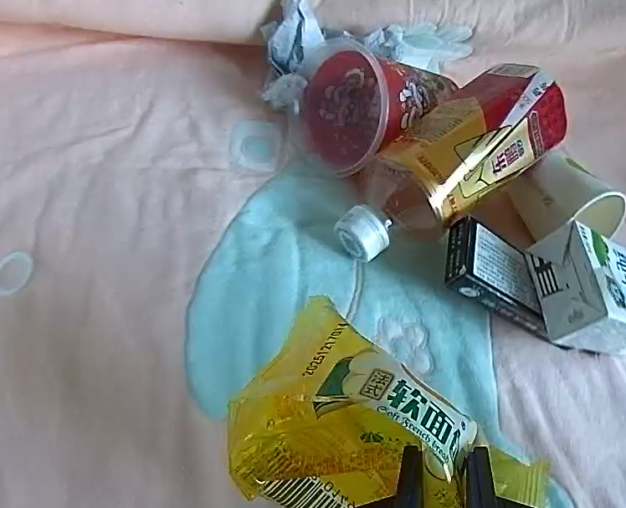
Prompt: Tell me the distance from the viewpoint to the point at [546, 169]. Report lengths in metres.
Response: 0.343

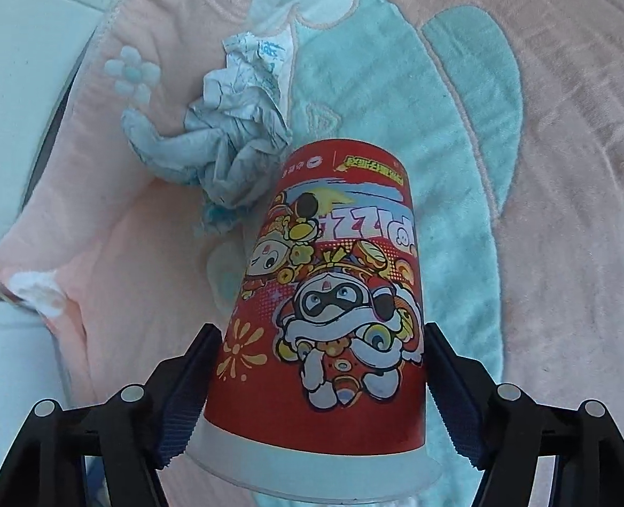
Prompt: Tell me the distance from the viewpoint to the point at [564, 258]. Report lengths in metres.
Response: 0.123

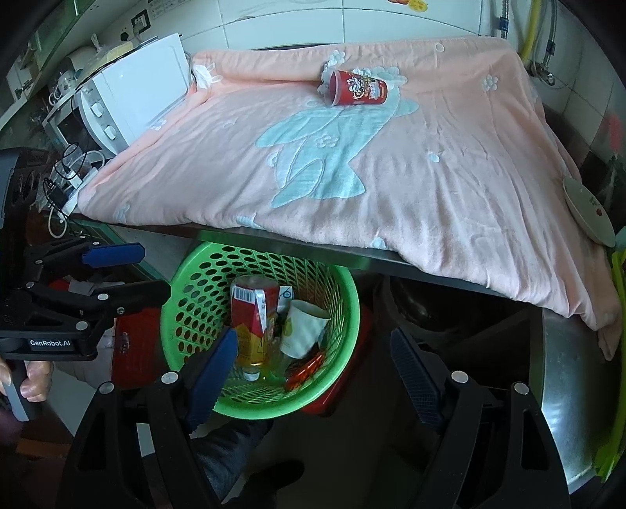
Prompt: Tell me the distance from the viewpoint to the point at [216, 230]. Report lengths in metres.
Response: 0.279

